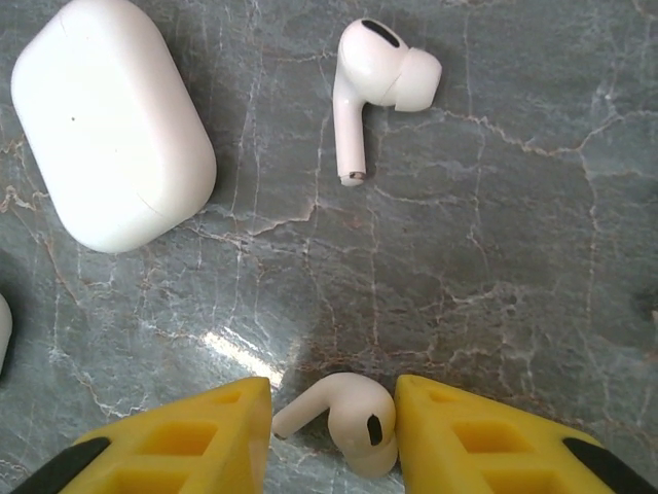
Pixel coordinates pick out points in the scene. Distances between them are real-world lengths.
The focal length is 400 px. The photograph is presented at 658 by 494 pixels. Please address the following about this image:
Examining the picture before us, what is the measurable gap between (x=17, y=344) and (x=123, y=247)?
0.068 m

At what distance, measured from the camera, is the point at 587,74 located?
0.079 metres

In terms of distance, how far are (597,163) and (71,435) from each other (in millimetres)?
162

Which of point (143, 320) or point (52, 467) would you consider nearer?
point (52, 467)

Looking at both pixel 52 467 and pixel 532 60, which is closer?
pixel 52 467

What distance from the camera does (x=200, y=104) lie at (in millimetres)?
106

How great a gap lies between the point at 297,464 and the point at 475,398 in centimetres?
5.1

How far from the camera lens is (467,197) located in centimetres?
8.7

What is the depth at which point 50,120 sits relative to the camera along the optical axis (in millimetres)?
97

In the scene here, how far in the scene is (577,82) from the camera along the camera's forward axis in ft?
0.260

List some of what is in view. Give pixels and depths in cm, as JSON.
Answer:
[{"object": "white earbud", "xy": [356, 416], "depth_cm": 8.3}, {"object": "closed white case", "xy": [107, 124], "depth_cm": 9.2}]

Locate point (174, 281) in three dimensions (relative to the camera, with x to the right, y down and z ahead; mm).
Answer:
(-44, 10, 111)

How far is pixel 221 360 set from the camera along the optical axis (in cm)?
10.8

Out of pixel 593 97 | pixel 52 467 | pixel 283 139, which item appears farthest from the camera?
pixel 283 139

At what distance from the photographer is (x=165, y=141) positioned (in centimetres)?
9.0

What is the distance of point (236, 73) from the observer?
0.336 ft

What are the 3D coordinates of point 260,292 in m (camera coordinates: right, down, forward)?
(-0.019, 0.013, 0.103)

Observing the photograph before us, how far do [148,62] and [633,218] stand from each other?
0.356 ft
